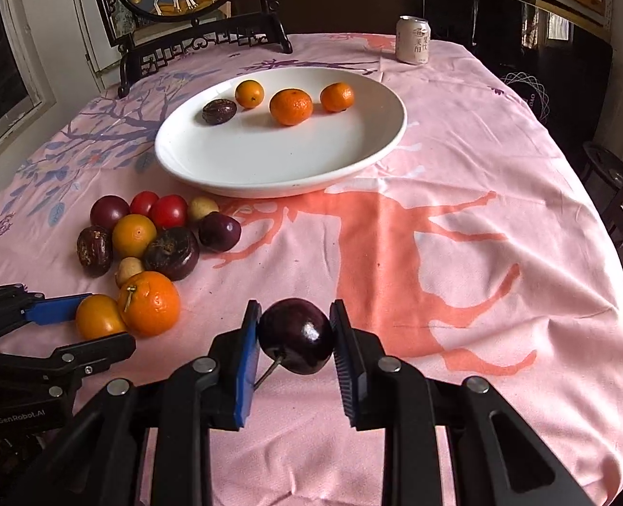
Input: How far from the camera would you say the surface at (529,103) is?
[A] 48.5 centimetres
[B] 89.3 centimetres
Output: B
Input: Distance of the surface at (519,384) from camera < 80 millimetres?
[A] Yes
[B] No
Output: B
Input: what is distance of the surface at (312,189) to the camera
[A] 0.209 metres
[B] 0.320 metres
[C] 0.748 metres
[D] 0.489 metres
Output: A
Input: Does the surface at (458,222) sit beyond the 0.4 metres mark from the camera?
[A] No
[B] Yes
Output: A
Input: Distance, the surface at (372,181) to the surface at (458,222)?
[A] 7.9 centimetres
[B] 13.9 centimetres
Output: A
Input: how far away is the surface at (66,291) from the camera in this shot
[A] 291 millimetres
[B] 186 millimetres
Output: B
